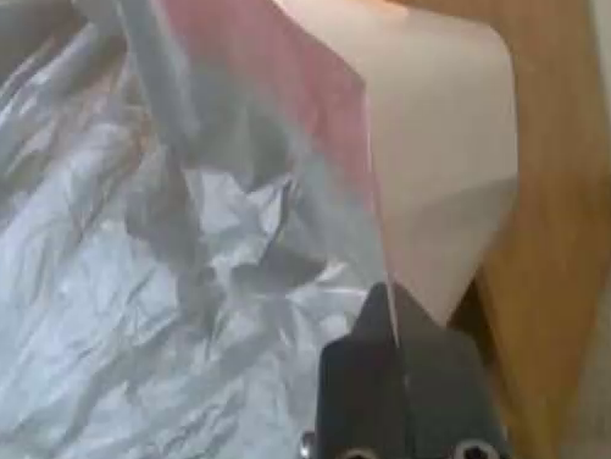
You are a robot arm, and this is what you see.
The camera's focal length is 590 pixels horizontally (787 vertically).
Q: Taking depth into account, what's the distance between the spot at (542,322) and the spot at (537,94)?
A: About 183 mm.
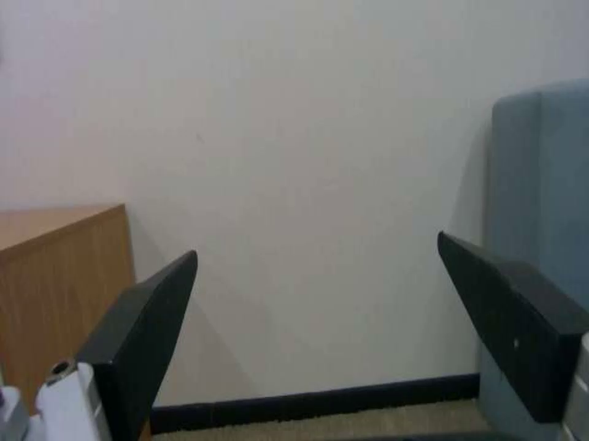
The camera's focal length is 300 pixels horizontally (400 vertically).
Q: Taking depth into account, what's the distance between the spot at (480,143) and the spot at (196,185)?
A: About 659 mm.
